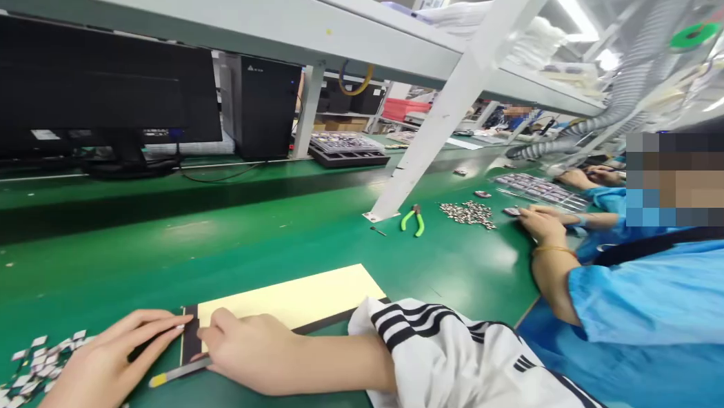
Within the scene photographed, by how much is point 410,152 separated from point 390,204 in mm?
155

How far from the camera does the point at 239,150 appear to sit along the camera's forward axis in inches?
23.67

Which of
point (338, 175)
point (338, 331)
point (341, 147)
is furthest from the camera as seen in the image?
point (341, 147)

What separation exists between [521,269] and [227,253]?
56.4cm

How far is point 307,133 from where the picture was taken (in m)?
0.65

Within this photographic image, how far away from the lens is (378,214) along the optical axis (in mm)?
521

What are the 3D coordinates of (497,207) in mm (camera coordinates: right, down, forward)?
(397, 10, 747)

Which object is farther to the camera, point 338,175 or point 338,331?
point 338,175

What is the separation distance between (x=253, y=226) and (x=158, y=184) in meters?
0.30

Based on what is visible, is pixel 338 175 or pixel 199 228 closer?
pixel 199 228

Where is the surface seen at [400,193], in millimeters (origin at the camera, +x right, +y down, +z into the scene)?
(78, -31, 478)

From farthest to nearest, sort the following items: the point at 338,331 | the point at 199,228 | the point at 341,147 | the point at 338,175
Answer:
the point at 341,147 > the point at 338,175 > the point at 199,228 > the point at 338,331

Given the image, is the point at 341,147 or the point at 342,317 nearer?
the point at 342,317

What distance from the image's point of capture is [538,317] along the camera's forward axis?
0.56m

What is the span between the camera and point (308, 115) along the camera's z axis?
0.61m

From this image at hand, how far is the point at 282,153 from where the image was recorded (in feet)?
2.15

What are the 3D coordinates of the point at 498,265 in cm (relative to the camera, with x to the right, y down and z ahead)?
(26.6, 16.2, 50.7)

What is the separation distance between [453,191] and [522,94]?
1.207 ft

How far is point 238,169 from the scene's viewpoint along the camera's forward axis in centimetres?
55.7

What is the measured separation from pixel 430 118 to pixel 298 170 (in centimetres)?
42.7

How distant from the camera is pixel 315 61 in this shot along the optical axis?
50.1 centimetres

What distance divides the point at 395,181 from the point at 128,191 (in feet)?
1.94

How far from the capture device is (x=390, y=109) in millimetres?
2137
